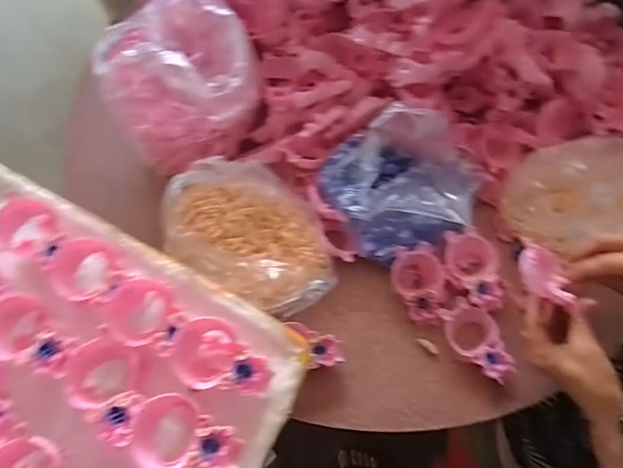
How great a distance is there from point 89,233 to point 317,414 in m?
0.321

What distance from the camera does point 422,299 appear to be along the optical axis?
22.61 inches

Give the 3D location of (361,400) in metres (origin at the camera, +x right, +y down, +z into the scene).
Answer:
(0.058, 0.198, 0.545)

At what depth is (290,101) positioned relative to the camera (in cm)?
63.6

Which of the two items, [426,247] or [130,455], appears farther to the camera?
[426,247]

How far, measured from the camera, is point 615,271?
48.2 cm

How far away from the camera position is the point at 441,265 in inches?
22.88

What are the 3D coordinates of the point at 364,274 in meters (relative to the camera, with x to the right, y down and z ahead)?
(0.069, 0.053, 0.594)

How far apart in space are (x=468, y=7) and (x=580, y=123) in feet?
0.791

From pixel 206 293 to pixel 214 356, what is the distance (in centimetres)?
6.1

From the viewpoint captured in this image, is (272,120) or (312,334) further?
(272,120)

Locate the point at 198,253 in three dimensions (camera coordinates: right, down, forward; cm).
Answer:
(-13.5, 2.3, 52.7)

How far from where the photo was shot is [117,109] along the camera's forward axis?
0.586 m

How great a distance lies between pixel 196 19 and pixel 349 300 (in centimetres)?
43.1

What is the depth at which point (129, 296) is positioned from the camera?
16.50 inches

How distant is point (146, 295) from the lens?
44.4 centimetres

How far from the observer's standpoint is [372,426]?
533mm

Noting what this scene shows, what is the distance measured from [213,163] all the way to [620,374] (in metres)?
0.505

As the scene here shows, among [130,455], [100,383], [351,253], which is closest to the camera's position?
[130,455]

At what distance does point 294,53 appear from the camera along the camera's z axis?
0.657 m

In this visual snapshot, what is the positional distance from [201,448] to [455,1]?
0.625 m

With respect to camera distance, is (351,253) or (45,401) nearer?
(45,401)

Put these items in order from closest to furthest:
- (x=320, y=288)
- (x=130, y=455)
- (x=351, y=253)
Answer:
(x=130, y=455), (x=320, y=288), (x=351, y=253)
